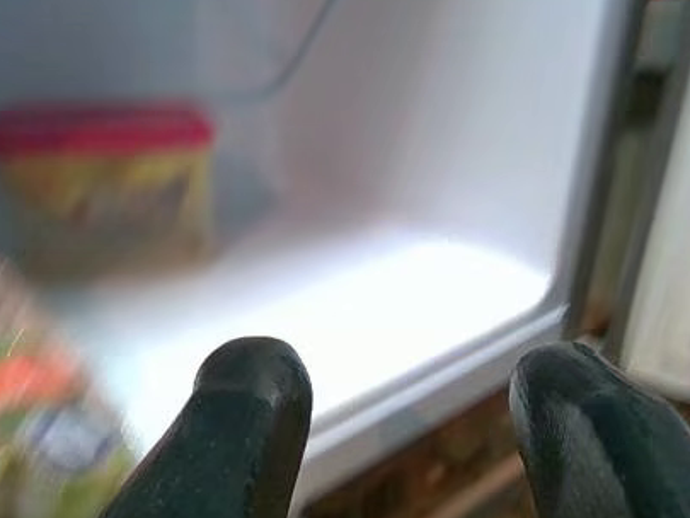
- measured depth of point (149, 333): 0.27 m
- point (167, 149) depth: 0.32 m
- viewer distance to point (201, 178): 0.33 m
